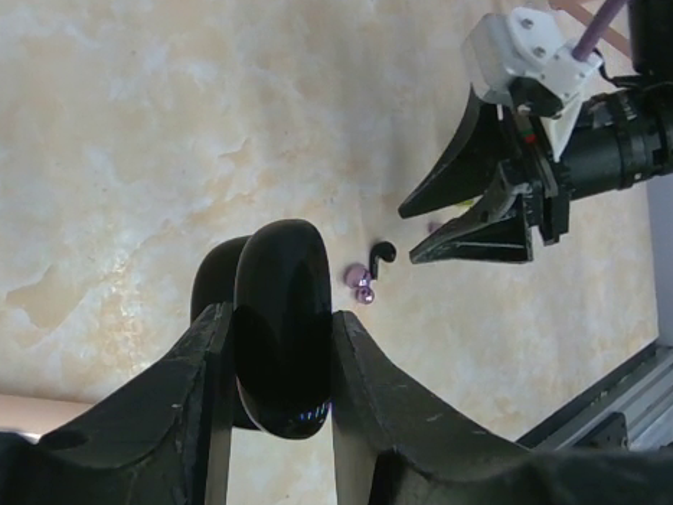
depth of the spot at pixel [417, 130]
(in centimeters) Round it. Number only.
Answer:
52
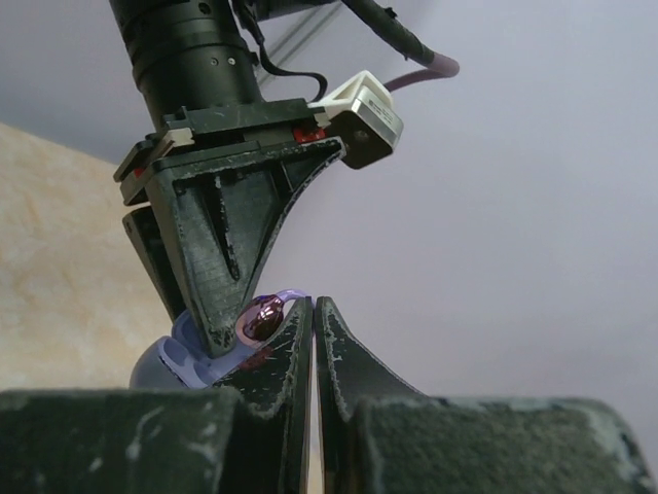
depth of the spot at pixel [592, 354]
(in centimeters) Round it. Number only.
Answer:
54
